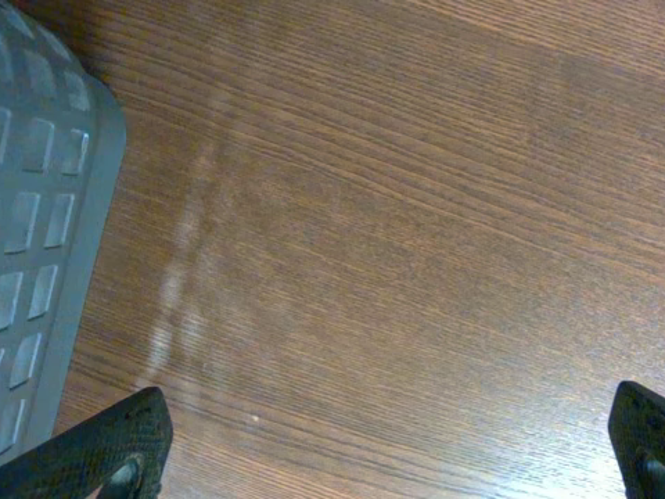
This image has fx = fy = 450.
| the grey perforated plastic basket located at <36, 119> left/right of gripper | left |
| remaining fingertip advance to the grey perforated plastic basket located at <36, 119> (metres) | 0.117 |
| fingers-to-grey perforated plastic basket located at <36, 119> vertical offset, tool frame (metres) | 0.040 up |
